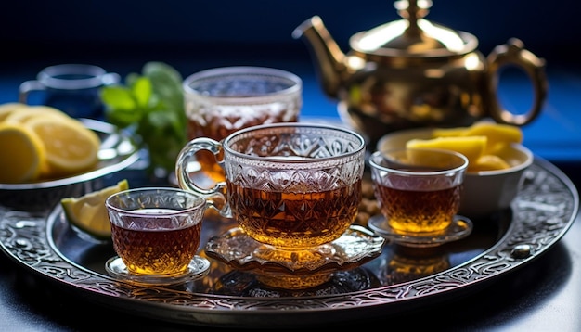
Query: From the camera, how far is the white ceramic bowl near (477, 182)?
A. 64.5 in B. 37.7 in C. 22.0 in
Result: B.
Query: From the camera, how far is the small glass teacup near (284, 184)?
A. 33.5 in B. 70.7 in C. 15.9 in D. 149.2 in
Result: A.
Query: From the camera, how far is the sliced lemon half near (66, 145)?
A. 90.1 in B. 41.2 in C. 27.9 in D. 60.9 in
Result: B.
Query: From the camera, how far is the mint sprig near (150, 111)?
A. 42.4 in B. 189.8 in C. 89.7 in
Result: A.
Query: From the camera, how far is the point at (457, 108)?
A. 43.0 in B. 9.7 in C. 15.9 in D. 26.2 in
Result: A.
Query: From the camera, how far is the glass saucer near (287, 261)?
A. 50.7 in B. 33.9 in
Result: B.
